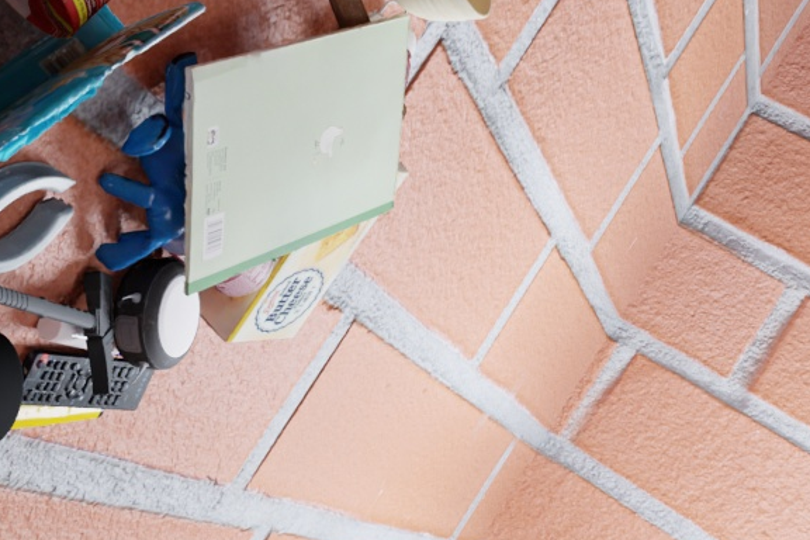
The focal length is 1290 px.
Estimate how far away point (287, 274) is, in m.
1.14
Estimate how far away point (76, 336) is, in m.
1.04
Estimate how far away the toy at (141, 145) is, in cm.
97.4
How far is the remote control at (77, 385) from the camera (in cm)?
106.1
